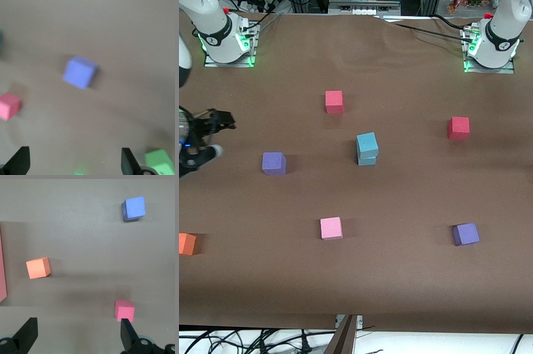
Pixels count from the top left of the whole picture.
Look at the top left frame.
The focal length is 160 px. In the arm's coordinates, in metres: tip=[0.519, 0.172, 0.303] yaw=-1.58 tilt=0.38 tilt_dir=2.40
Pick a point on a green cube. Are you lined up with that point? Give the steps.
Green cube: at (159, 162)
Spot straight below the gripper: (110, 74)
Gap right in the picture ≈ 0.160 m
Gap up in the picture ≈ -0.234 m
Picture right, in the arm's axes = (cos(yaw), sin(yaw)) = (cos(-1.58), sin(-1.58)) = (-0.009, -1.000)
Picture up, in the arm's axes = (-sin(yaw), cos(yaw)) = (1.000, -0.009)
Move = gap right · picture right + gap up · picture up = 0.160 · (-0.009, -1.000) + (-0.234) · (1.000, -0.009) = (-0.235, -0.158) m
New position = tip + move = (0.519, 0.172) + (-0.235, -0.158) = (0.284, 0.014) m
Distance to move = √((-0.235)² + (-0.158)²) = 0.283 m
Lined up (within 0.02 m)? 0.283 ≥ 0.02, so no
